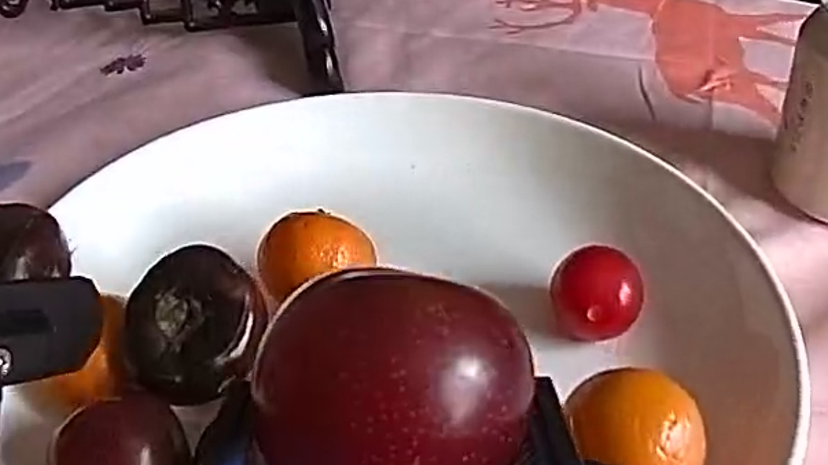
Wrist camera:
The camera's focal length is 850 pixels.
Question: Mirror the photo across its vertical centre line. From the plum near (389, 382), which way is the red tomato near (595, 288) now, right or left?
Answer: left

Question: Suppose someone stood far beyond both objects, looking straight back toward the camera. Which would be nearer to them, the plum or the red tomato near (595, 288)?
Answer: the red tomato

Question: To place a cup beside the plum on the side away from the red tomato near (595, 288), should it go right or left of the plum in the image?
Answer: left

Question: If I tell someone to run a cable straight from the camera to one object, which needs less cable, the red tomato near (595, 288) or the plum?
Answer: the plum

